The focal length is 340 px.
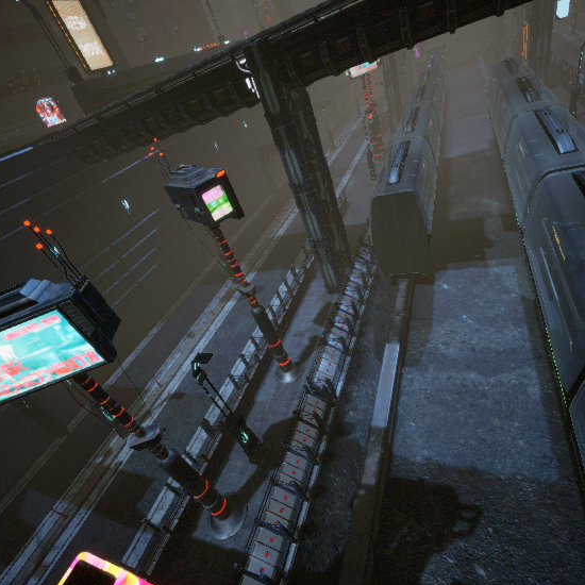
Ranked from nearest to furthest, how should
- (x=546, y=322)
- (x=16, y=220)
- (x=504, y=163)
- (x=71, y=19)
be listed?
1. (x=546, y=322)
2. (x=16, y=220)
3. (x=504, y=163)
4. (x=71, y=19)

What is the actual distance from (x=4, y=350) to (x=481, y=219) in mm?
24789

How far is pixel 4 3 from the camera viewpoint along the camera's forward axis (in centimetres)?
2681

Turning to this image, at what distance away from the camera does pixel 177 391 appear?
1734 centimetres

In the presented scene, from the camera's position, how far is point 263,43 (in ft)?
42.5

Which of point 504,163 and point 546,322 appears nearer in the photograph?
point 546,322

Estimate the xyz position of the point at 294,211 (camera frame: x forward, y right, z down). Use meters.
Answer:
(32.28, 0.17, -7.54)

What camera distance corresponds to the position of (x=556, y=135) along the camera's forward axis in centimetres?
1402

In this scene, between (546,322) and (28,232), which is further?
(28,232)

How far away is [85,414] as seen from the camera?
1841cm

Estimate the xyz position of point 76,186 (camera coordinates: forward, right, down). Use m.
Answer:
(19.59, -12.17, -5.90)

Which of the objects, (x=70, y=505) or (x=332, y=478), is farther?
(x=70, y=505)

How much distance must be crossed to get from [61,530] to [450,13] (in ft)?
73.9

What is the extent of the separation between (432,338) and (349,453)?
22.4 ft

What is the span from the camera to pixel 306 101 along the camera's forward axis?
1613cm

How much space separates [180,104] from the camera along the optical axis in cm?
1505

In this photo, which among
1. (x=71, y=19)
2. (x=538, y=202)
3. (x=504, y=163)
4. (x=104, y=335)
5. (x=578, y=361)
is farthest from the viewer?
(x=71, y=19)

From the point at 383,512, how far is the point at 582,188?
12159 mm

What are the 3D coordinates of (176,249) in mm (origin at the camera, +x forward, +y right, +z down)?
(25808, -8720, -3158)

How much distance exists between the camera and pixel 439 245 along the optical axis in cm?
2181

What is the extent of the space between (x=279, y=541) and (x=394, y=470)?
457 centimetres

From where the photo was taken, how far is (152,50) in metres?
38.0

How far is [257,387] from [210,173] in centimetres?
956
